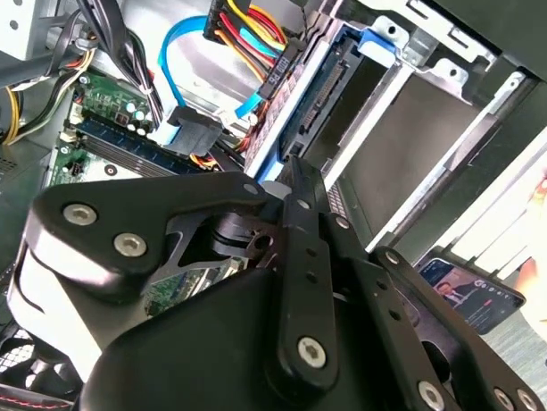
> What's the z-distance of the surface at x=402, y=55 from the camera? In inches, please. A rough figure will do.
about 6 in
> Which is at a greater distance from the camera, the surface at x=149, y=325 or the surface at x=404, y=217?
the surface at x=404, y=217
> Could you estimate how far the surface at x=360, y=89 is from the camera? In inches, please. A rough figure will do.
about 7 in
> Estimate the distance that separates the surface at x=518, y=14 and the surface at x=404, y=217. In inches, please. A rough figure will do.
about 4 in
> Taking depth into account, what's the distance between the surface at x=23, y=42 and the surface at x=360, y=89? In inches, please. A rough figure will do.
about 6 in
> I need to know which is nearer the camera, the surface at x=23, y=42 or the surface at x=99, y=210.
the surface at x=99, y=210
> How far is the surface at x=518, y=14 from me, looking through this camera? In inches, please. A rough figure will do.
about 5 in
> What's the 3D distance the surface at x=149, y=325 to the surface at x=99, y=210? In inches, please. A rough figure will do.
about 1 in
